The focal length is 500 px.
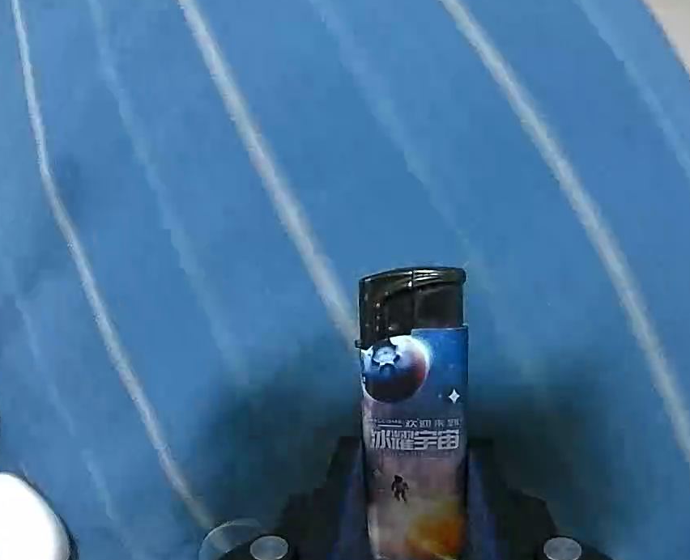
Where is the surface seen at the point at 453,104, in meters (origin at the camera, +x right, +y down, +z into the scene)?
(0.027, -0.047, 0.124)

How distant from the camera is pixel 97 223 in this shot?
14.2cm

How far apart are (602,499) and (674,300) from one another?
0.058 m

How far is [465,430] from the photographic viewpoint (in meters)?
0.103

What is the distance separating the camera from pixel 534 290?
119 millimetres

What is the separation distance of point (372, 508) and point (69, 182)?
13.5 centimetres

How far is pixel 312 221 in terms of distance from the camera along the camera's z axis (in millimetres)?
129

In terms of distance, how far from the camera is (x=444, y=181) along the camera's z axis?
4.88 inches

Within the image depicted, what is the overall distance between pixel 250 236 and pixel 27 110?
0.109 m

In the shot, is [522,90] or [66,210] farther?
[66,210]

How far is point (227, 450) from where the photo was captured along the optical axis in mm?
131

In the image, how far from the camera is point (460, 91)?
0.407 ft

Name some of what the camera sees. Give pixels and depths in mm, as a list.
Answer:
- lighter [414,416]: 104 mm
- blue striped cloth [256,60]: 135 mm
- white case [17,541]: 128 mm

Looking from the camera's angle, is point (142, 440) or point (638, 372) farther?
point (142, 440)

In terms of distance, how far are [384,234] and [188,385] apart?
6.8 cm

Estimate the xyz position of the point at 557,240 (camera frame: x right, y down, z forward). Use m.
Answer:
(0.053, -0.011, 0.118)

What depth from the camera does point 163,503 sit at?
0.442ft
